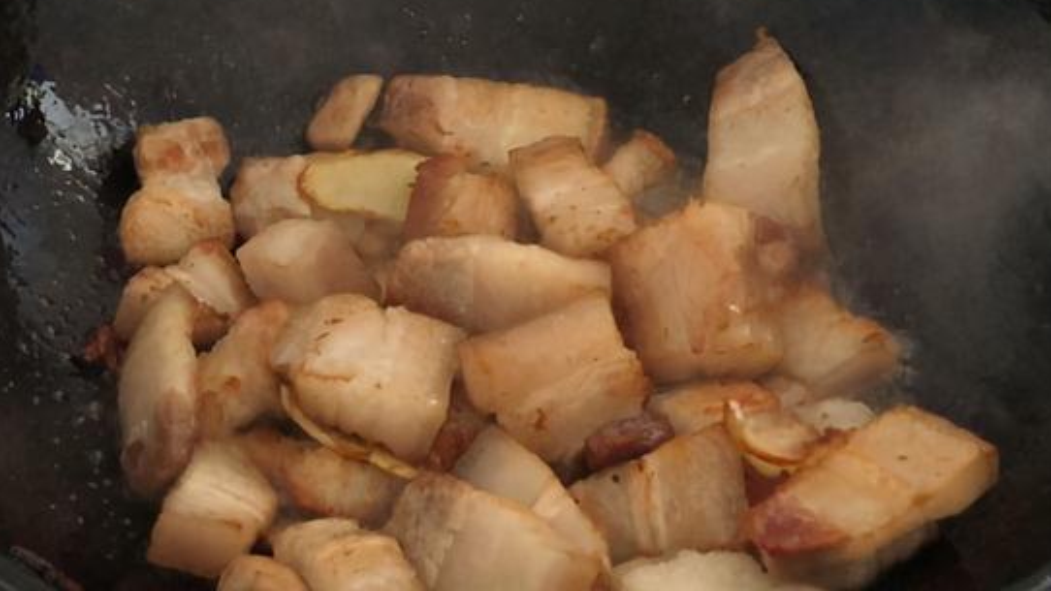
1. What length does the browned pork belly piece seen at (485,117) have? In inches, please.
roughly 2.0 in
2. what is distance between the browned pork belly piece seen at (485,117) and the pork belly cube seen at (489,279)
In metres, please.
roughly 0.054 m
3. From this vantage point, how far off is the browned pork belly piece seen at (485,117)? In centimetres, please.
roughly 49.2 cm
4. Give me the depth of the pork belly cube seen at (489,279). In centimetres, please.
roughly 45.1 cm
